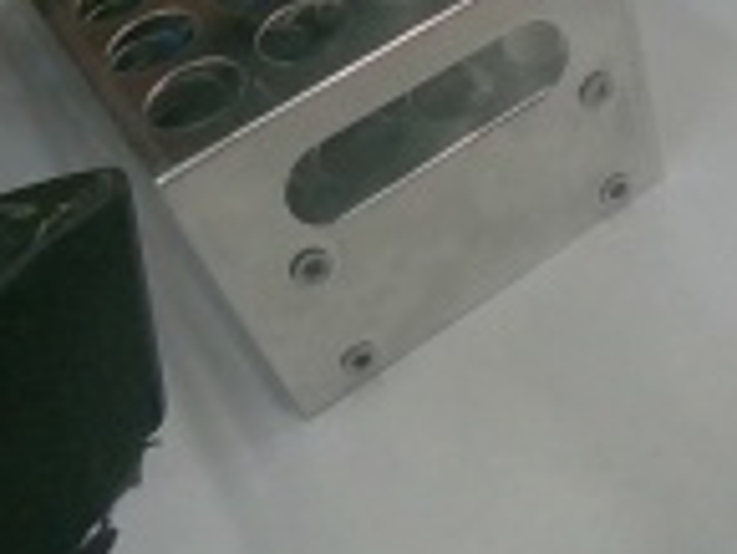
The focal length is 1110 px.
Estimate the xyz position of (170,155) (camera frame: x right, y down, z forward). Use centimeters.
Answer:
(-3.3, -2.2, 20.4)

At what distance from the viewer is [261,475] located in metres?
0.24

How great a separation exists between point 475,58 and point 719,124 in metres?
0.07

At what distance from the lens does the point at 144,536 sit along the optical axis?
0.803ft

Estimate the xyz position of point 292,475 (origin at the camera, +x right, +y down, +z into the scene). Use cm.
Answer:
(-1.5, 4.1, 24.1)

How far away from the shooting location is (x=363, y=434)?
0.24 meters

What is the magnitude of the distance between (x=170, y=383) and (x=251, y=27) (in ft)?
0.30

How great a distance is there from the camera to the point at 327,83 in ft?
0.67

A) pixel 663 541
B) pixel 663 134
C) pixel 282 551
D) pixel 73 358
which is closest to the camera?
pixel 73 358

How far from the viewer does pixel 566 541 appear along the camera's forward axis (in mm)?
208

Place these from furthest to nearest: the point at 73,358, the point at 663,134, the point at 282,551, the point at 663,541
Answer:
the point at 663,134, the point at 282,551, the point at 663,541, the point at 73,358

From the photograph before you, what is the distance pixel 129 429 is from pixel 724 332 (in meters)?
0.16

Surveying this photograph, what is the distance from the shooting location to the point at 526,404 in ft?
0.76

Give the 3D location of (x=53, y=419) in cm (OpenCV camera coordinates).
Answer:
(-2.0, 0.9, 8.1)

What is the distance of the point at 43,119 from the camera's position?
0.36 m

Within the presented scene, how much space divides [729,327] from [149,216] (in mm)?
161

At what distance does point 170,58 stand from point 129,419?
14.3cm

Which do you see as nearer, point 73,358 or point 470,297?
point 73,358

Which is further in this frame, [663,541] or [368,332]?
[368,332]

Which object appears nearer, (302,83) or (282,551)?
(302,83)

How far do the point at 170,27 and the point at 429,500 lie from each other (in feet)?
0.35

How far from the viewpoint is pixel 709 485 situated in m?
0.20

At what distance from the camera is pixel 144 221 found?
312 millimetres
